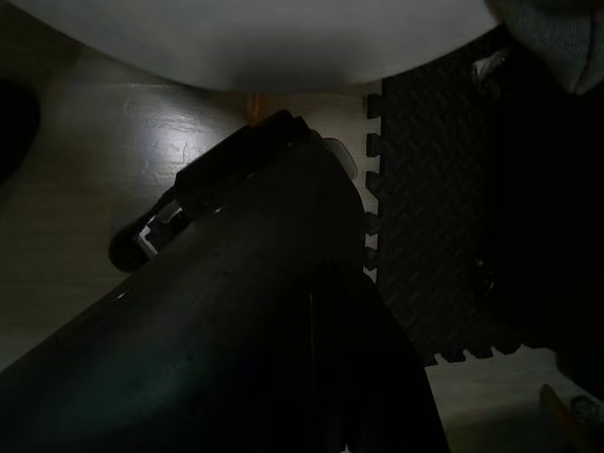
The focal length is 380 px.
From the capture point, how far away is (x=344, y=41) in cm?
20.0

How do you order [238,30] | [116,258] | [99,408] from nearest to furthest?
1. [99,408]
2. [238,30]
3. [116,258]

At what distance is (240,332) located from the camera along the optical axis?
7.7 cm

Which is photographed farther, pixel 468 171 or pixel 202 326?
pixel 468 171

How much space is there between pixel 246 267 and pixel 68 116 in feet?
1.706

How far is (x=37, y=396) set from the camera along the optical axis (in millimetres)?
65

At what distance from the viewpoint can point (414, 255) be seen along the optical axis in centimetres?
58.1

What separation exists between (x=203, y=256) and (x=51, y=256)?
522 mm

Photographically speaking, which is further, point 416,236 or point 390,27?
point 416,236

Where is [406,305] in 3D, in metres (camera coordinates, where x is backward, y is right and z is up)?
(-0.590, 0.159, -0.127)

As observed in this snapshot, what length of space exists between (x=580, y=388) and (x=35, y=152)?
1.051 metres

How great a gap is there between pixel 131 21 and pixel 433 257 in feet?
1.705

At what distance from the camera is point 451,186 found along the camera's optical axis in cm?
57.8

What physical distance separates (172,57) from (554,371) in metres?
0.879

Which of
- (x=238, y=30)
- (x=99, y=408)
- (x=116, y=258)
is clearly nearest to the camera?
(x=99, y=408)

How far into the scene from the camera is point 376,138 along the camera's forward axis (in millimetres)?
553

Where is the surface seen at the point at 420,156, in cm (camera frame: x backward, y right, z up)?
(-56.4, 17.2, 9.7)

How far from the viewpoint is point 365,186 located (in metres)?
0.564

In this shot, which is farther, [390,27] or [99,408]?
[390,27]

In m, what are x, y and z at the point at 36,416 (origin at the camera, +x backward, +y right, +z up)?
(-0.064, -0.044, -0.032)

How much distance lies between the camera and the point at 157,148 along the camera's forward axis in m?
0.532

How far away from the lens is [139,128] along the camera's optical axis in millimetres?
521
